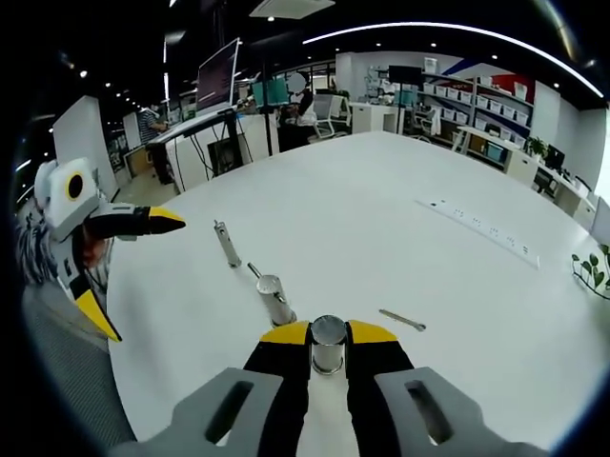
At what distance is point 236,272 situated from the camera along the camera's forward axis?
0.774 feet

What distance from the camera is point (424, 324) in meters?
0.171

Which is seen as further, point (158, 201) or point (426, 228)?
point (158, 201)

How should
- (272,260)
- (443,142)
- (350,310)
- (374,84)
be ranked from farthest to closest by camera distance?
(374,84) > (443,142) > (272,260) > (350,310)

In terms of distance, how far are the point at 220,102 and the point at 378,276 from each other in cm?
65.0

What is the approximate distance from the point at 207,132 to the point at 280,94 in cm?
76.1

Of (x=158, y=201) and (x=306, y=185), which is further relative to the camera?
(x=158, y=201)

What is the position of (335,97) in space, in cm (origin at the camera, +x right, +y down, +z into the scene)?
(28.5, -211.7, 263.7)

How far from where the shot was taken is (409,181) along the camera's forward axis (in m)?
0.426

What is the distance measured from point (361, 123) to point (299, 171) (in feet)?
10.337

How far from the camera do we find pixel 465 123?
10.435 ft

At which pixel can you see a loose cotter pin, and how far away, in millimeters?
[398, 318], 180 millimeters

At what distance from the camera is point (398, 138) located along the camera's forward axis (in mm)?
786

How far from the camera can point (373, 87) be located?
4.353 m

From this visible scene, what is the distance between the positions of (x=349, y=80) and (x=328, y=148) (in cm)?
579.8

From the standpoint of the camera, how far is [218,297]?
0.206 m

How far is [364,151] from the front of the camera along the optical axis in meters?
0.596

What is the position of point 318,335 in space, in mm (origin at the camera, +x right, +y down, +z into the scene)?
(1, 56, 101)
